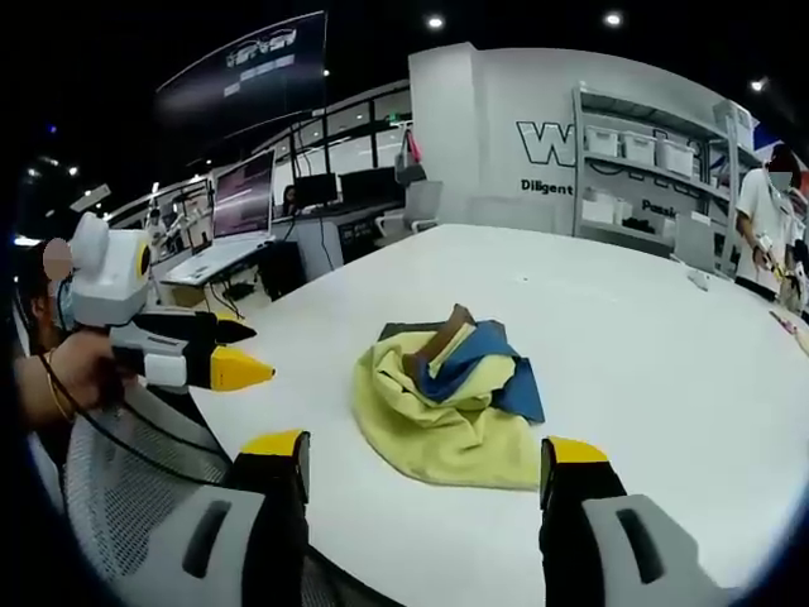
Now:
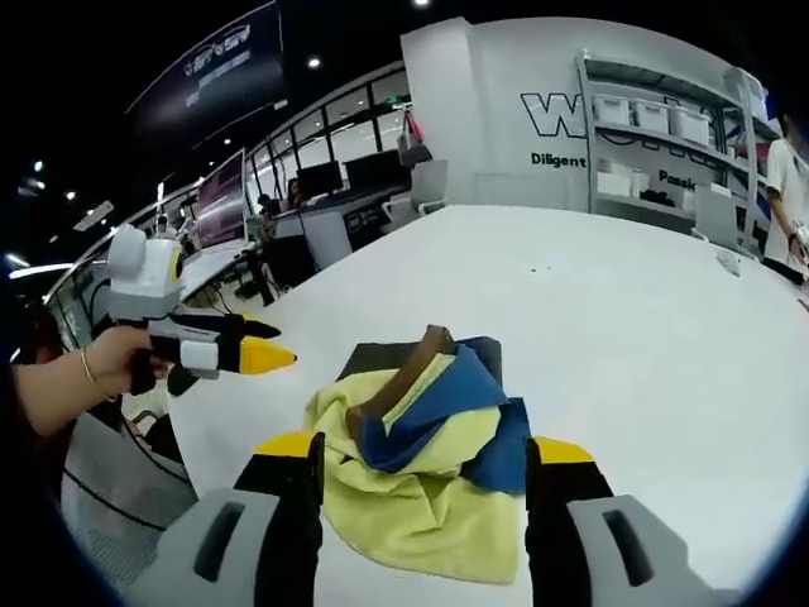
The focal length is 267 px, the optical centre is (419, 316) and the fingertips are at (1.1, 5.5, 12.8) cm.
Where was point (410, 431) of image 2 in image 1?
[454, 369]
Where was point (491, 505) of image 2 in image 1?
[514, 428]
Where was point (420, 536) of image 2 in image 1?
[465, 453]
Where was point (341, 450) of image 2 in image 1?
[402, 383]
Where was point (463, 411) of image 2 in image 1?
[492, 354]
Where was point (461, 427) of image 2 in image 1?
[492, 365]
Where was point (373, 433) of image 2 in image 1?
[425, 371]
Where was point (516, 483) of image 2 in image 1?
[531, 412]
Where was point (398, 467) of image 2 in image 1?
[446, 396]
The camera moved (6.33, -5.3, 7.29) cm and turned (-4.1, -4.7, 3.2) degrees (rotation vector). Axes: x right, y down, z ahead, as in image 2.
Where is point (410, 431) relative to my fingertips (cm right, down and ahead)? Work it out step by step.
Same point in image 1: (454, 369)
Lens distortion: too large to triangulate
Depth ≈ 17.5 cm
Right of the camera ≈ -0.6 cm
Down from the camera ≈ 8.1 cm
Offset = (right, down, depth) - fingertips = (-0.6, 8.1, 17.5) - (1.1, 5.5, 12.8) = (-1.7, 2.6, 4.7) cm
Between the fingers? no
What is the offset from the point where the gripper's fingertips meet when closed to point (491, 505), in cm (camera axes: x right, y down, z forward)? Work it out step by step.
Same point in image 1: (514, 428)
Lens distortion: too large to triangulate
Depth ≈ 15.1 cm
Right of the camera ≈ 5.1 cm
Down from the camera ≈ 13.5 cm
Offset = (right, down, depth) - fingertips = (5.1, 13.5, 15.1) - (1.1, 5.5, 12.8) = (4.0, 8.0, 2.3) cm
Between the fingers? no
